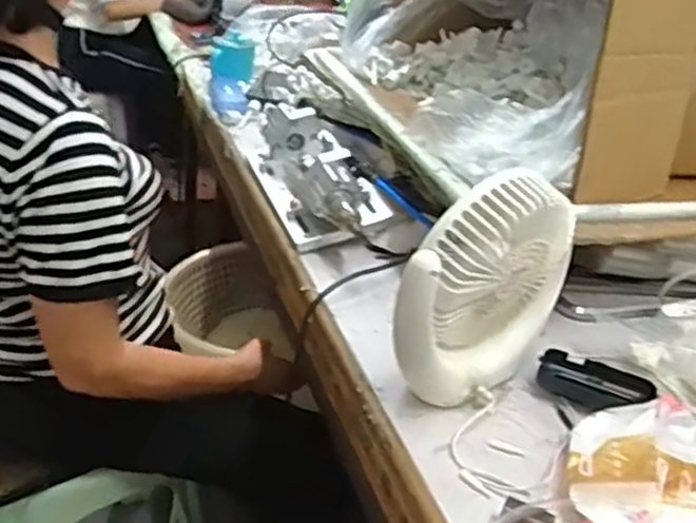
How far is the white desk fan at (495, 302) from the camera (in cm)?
66.4
